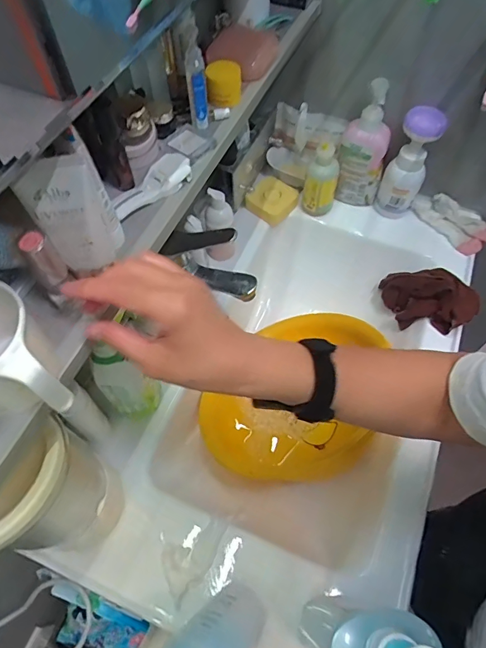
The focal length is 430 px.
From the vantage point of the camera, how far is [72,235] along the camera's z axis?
313mm

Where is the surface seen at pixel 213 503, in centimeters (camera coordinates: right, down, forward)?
(-4.1, 25.1, 59.5)

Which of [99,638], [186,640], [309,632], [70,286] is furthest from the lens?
[99,638]

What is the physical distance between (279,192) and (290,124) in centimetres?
13.1

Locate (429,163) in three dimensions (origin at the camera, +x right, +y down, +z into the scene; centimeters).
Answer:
(32.4, -27.9, 74.0)

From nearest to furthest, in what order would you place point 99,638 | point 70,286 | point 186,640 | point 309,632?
1. point 70,286
2. point 186,640
3. point 309,632
4. point 99,638

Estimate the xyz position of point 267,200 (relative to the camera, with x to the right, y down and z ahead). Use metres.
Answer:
(0.047, -0.235, 0.813)

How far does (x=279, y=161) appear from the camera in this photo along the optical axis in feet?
2.877

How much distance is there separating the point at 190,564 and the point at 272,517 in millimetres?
138

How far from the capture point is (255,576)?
1.719 feet

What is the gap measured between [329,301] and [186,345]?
599 millimetres

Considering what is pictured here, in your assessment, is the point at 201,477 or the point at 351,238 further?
the point at 351,238

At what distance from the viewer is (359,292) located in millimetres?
838

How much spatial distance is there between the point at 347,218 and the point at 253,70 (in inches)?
16.08

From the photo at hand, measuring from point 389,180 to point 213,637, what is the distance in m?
0.757

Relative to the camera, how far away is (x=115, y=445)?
2.015ft

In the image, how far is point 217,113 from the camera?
0.475m

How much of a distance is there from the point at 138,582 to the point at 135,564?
0.083 ft

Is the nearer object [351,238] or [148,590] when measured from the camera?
[148,590]

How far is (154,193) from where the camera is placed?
41.0 centimetres

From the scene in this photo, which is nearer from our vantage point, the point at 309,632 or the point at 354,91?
the point at 309,632

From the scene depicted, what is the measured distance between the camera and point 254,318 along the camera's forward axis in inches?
35.72

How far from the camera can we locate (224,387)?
323 millimetres
